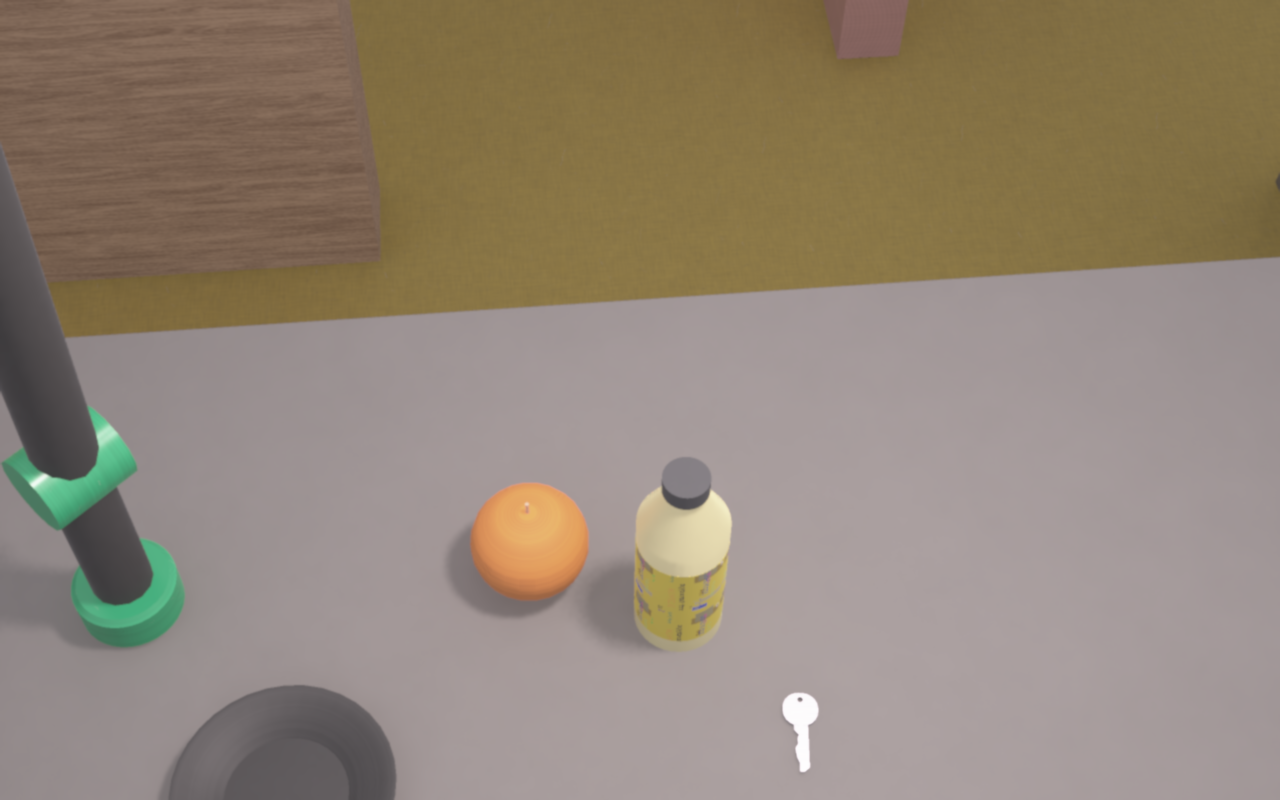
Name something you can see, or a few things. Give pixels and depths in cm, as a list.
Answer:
- bottle [681,558]: 103.0 cm

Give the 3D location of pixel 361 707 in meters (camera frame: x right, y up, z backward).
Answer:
(-0.180, -0.198, -1.079)

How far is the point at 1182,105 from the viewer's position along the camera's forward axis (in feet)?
8.929

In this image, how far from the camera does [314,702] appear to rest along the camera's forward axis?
108.4cm

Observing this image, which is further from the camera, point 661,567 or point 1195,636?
point 1195,636

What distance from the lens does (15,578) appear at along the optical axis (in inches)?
45.35

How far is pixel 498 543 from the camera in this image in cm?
109.7

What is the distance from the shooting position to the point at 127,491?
1195 mm

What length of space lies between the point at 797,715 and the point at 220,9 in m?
1.365

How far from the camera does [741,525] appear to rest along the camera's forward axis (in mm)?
1185

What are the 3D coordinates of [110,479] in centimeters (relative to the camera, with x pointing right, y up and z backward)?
(-31.6, -4.7, -99.9)

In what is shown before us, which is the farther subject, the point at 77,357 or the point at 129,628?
the point at 77,357

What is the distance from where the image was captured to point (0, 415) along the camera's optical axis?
1.233 meters

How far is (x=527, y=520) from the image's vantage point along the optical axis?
3.604ft

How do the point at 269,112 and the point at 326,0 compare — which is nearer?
the point at 326,0

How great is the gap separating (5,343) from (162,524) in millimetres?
347

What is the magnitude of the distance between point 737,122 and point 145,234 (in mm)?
935

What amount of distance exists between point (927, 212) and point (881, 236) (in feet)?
0.297
